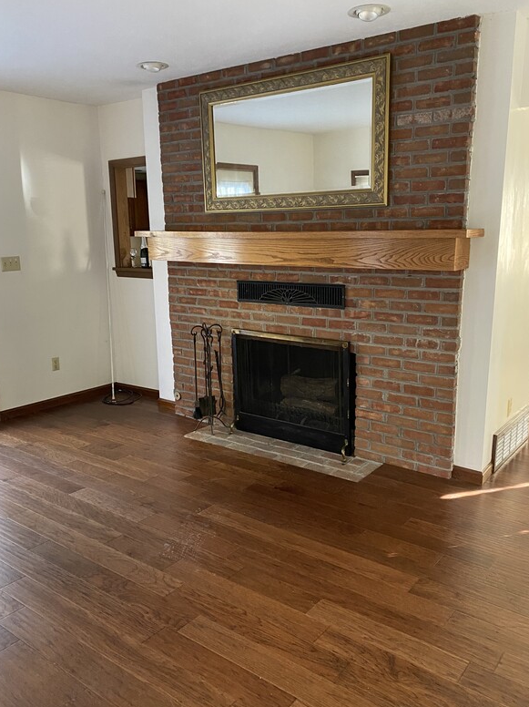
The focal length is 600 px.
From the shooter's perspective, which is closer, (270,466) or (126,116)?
(270,466)

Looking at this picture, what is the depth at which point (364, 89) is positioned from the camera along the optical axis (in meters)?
3.21

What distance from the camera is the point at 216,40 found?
3.17m

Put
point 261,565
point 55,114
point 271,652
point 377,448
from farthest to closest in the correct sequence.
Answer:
point 55,114 → point 377,448 → point 261,565 → point 271,652

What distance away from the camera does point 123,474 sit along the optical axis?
351 centimetres

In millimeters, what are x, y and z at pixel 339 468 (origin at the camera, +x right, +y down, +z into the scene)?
(437, 675, 3491)

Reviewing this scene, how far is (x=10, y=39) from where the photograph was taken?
307 cm

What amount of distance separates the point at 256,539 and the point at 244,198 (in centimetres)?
214

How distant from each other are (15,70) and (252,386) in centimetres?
247

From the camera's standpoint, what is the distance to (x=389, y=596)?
2309 millimetres

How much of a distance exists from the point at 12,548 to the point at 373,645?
1685 mm

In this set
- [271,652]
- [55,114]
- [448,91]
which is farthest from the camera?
[55,114]

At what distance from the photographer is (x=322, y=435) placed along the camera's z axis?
3741mm

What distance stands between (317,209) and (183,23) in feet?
3.91

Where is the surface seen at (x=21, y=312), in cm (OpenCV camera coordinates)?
(-187, -32, 457)

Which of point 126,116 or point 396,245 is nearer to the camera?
point 396,245

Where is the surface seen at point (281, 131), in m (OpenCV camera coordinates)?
(0.10, -1.32, 3.57)

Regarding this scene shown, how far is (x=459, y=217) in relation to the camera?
3.06 m

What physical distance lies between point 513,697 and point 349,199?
2473mm

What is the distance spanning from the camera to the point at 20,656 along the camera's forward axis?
6.64ft

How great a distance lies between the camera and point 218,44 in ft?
10.6

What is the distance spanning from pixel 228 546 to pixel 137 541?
0.43m
